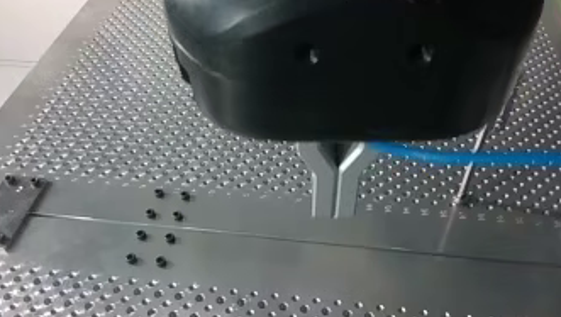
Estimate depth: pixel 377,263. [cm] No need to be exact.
Maybe 51 cm.
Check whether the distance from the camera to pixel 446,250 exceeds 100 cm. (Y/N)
N.
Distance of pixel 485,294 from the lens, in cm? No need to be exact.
I'd estimate 48 cm.
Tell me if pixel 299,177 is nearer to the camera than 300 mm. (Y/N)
N.
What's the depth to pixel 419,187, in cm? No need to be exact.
Somewhere near 59 cm.
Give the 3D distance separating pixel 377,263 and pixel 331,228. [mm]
I get 63 mm.
